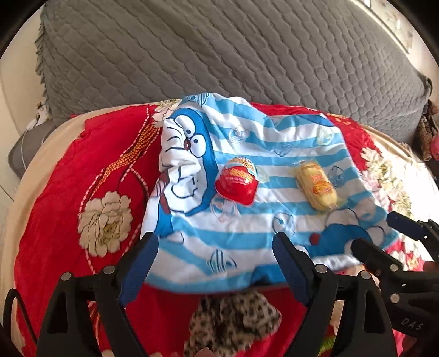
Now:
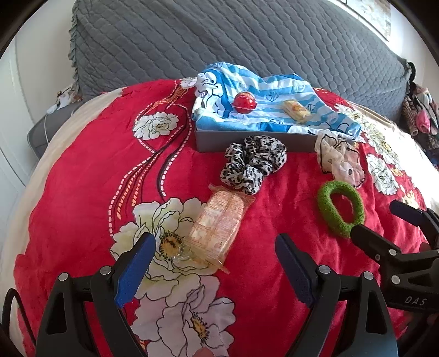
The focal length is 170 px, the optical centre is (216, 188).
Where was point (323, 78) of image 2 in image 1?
[344, 98]
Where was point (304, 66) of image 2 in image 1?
[323, 83]
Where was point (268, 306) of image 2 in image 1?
out of view
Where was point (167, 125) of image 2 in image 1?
[117, 227]
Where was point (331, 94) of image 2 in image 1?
[355, 126]
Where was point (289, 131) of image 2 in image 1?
hidden
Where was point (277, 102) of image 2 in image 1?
[290, 160]
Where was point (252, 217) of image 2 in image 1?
out of view
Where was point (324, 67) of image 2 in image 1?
[346, 85]
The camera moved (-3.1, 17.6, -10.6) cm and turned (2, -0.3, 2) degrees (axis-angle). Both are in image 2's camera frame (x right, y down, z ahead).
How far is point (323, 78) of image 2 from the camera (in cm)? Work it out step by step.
In image 1: (344, 98)
Lens distortion: too large to triangulate
Depth by eye: about 54.4 cm
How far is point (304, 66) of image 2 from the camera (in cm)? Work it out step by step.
In image 1: (323, 83)
Lens distortion: too large to triangulate
Depth by eye: about 51.6 cm
